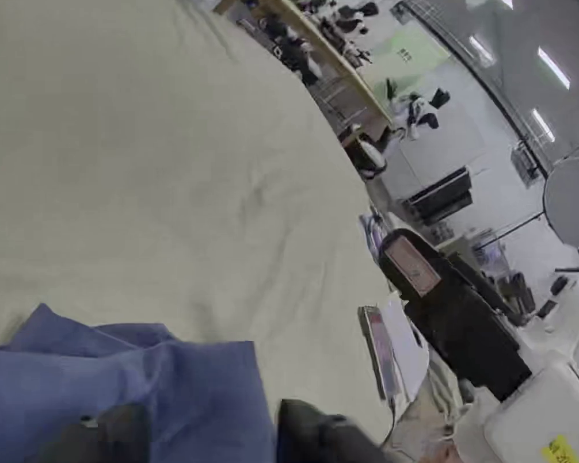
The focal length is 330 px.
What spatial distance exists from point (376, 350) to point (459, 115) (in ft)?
16.788

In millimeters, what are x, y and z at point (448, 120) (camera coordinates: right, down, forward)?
(2450, -1662, 4534)

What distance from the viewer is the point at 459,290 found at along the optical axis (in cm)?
18.8

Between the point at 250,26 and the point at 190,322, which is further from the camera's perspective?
the point at 250,26

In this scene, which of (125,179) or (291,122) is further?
(291,122)

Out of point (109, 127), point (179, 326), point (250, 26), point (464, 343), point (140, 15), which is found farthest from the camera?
point (250, 26)

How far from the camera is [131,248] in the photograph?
22.9 cm

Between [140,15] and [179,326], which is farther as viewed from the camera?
[140,15]

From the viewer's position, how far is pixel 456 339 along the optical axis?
7.13 inches

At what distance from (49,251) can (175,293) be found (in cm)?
10.4

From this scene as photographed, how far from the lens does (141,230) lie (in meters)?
0.245

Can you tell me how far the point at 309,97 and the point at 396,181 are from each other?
4.099 meters

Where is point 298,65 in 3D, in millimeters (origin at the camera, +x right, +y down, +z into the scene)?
(215, -2172, 4016)

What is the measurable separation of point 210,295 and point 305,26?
60.45 inches

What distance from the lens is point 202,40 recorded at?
1.957 feet

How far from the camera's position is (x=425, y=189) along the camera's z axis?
4.868m

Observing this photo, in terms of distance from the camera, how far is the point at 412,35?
15.148 feet

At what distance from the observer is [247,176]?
436 millimetres

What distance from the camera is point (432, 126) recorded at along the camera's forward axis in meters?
3.769

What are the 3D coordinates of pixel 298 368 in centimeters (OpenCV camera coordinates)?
(1.4, 14.6, 33.3)

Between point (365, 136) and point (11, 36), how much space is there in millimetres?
4298

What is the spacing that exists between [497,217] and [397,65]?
3.486 metres

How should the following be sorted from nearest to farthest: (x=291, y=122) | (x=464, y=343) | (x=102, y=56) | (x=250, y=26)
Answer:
(x=464, y=343) < (x=102, y=56) < (x=291, y=122) < (x=250, y=26)
